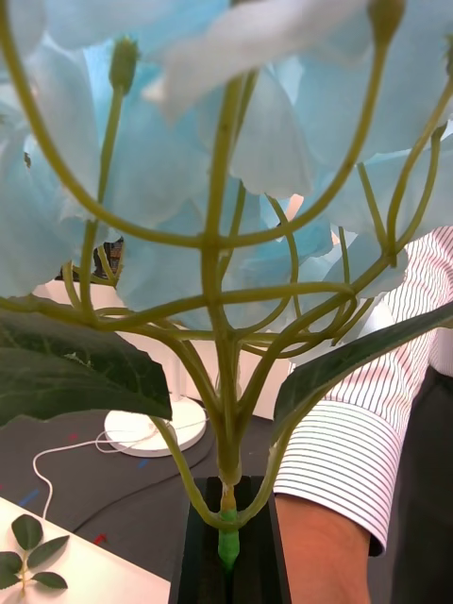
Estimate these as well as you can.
The range from the camera to pixel x=146, y=566 is 127 cm.
Pixel x=37, y=468 is at a depth of 169 cm.
Pixel x=128, y=471 and pixel x=37, y=468 sit about 42 cm from each other.
The straight-line distance between pixel x=132, y=568 and pixel x=46, y=530 is 15 cm.
The distance between the lens and pixel x=18, y=442 is 186 cm.
Looking at pixel x=106, y=441 and pixel x=46, y=530, what sits nearer the lens is pixel x=46, y=530.
The Euclidean distance from pixel x=146, y=566 to pixel x=18, y=442 measures 99 cm.
